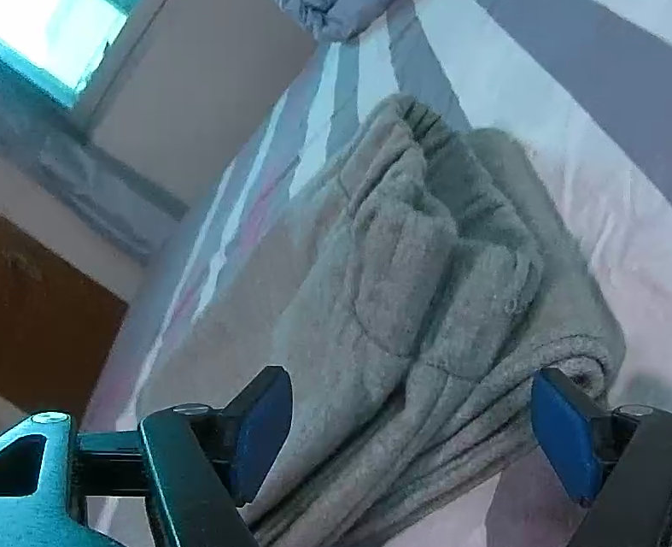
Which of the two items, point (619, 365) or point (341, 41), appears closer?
point (619, 365)

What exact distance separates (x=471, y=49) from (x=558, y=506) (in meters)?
0.378

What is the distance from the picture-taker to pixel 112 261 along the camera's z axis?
214.5 centimetres

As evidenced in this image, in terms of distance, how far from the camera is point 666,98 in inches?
8.92

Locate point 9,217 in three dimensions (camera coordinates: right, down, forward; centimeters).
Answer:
(-117.6, -17.8, 205.5)

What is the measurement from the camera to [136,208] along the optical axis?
6.267 ft

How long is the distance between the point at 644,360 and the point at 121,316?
225.4 centimetres

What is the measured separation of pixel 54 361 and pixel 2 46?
120.6 centimetres

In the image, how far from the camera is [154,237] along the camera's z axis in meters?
1.926

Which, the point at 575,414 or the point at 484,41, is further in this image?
the point at 484,41

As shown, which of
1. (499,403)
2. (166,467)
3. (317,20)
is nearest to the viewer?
(166,467)

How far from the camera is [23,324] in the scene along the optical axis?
226.7 centimetres

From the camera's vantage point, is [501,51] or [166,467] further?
[501,51]

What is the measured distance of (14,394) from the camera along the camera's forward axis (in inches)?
96.58

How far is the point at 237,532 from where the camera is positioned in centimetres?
6.6

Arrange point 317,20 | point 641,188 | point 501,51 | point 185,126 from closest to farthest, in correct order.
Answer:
point 641,188 < point 501,51 < point 317,20 < point 185,126

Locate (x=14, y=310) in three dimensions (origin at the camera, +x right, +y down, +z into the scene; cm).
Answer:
(-125.0, 16.0, 223.5)

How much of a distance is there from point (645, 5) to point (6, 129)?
1.957 m

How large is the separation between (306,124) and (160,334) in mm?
397

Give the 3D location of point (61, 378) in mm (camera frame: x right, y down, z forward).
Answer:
(-1123, 435, 2397)

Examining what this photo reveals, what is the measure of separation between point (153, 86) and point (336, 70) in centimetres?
115.6

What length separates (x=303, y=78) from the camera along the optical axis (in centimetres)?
119.5

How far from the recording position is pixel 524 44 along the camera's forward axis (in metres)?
0.376
